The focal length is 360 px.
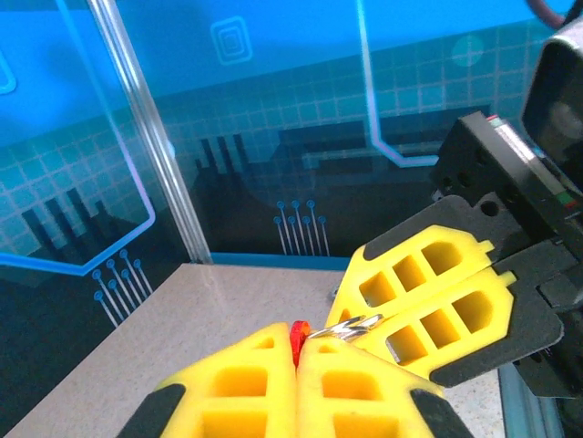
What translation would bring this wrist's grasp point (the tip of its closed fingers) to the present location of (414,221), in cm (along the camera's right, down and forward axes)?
(4.0, -3.3, 2.5)

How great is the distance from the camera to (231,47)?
26.14 inches

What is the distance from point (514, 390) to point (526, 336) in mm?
459

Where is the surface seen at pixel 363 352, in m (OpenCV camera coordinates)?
(0.015, 0.029, 0.076)

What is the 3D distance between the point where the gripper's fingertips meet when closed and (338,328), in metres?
0.020

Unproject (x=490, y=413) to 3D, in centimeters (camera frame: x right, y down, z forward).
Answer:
(24.2, 23.7, 42.6)

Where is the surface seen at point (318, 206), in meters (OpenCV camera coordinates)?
(0.058, -0.025, 0.767)

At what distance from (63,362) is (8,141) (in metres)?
0.398

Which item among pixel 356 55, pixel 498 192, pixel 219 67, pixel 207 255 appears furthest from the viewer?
pixel 207 255

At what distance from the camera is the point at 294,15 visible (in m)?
0.594

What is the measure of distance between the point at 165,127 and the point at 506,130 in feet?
2.647

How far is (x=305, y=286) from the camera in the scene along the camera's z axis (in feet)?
2.390

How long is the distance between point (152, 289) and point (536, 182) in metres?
0.852

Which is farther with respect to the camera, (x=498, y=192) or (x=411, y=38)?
(x=411, y=38)

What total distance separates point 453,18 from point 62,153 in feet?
2.286

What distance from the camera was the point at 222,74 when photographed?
0.697 meters

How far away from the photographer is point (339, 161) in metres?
0.697

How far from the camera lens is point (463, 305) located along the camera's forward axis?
0.374ft

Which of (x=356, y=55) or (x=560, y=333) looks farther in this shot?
(x=356, y=55)

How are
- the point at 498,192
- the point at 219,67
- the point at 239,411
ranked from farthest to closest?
the point at 219,67 > the point at 498,192 > the point at 239,411

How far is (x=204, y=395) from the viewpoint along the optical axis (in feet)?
0.201

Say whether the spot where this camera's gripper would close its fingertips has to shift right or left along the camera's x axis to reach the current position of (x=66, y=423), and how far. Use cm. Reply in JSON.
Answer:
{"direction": "left", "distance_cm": 35.3}

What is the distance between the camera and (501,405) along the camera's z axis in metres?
0.433

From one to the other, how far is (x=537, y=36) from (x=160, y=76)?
2.229 ft

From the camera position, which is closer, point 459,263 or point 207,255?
point 459,263

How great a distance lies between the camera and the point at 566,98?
0.247 ft

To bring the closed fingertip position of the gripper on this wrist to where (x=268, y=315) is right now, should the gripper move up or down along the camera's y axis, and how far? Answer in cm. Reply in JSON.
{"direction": "down", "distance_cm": 15.0}
